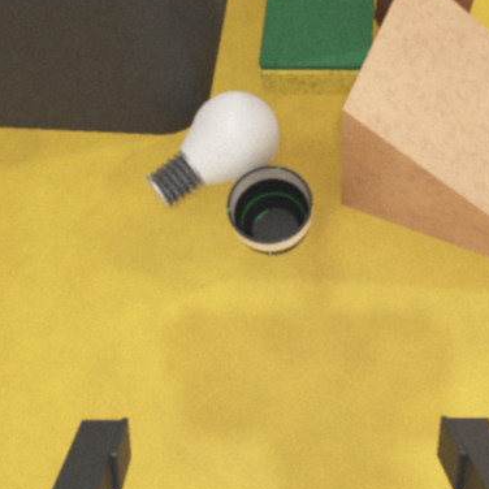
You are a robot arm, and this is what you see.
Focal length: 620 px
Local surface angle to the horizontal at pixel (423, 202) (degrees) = 90
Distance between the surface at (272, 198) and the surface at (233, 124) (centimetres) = 5.2
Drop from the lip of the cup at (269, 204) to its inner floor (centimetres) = 3.6
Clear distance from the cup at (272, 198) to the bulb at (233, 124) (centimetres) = 0.5
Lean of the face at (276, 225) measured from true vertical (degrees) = 90
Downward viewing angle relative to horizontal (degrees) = 67
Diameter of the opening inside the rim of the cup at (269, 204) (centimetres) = 4.3
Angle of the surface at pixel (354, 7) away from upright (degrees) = 90
